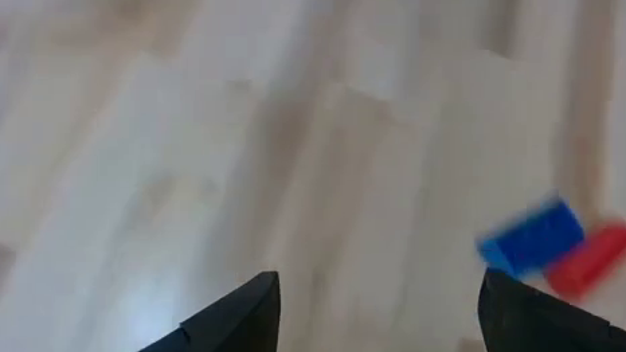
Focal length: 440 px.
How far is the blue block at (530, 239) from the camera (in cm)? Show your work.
True span ≈ 3.3 cm
Edge pixels: (519, 220), (546, 265)
Apparent span = √((546 - 519)² + (265 - 220)²) = 52 px
Distance = focal length × true span / apparent span = 440 × 3.3 / 52 = 27.9 cm
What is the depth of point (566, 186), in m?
0.326
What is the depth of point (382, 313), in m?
0.272
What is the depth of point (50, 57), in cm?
27.8
